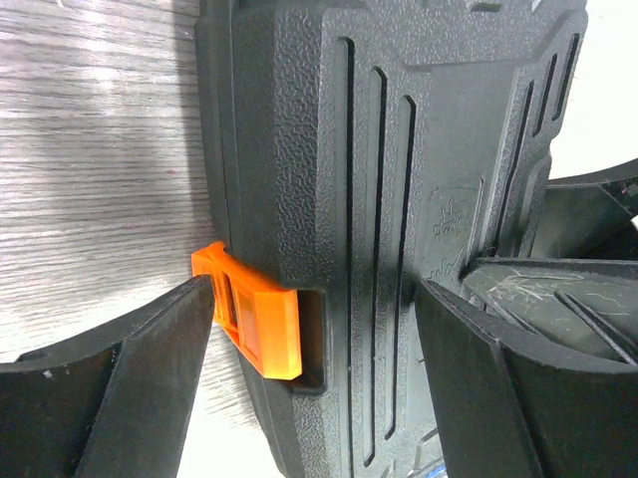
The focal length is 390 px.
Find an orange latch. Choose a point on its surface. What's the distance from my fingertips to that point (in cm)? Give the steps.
Where the fingertips would meet: at (313, 285), depth ≈ 14.9 cm
Orange latch: at (254, 319), depth ≈ 11.6 cm
Forward = object depth - fingertip depth = 11.6 - 14.9 = -3.3 cm
Right of the fingertips ≈ -1.7 cm
Down from the fingertips ≈ 0.6 cm
Straight-line distance = √(forward² + right² + down²) = √((-3.3)² + (-1.7)² + 0.6²) = 3.8 cm
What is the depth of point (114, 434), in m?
0.076
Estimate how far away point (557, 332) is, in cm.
16.6
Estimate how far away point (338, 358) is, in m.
0.128
